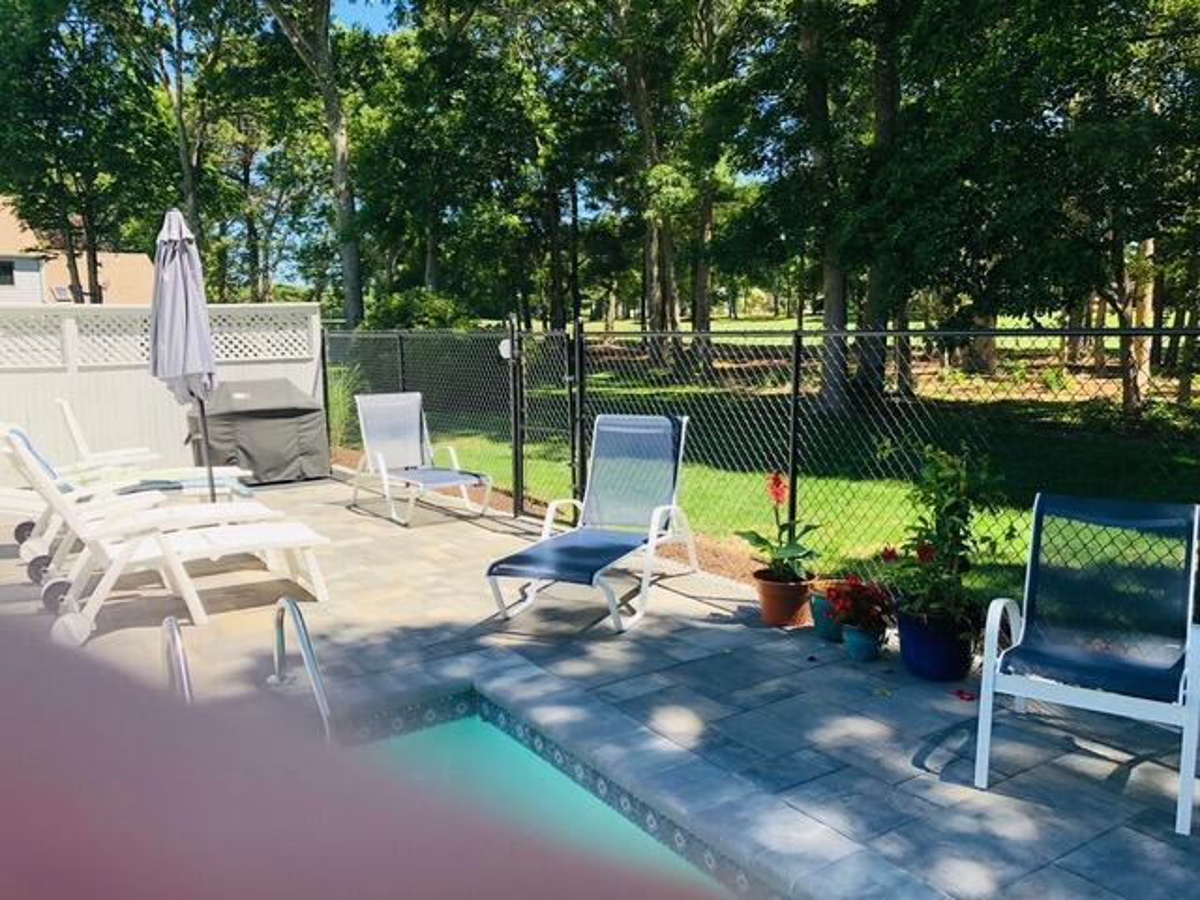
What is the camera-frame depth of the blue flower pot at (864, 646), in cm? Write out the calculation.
Opposite edges: (842, 643), (882, 643)
Actual span across the view ~ 19.7 cm
Apparent span = 882 - 842 = 40 px
Focal length ~ 910 px
Depth = focal length * actual span / apparent span = 910 * 19.7 / 40 = 448.2 cm
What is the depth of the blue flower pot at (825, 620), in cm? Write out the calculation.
Opposite edges: (813, 591), (836, 643)
Actual span across the view ~ 30.0 cm
Apparent span = sqrt((836 - 813)**2 + (643 - 591)**2) = 57 px
Depth = focal length * actual span / apparent span = 910 * 30.0 / 57 = 478.9 cm
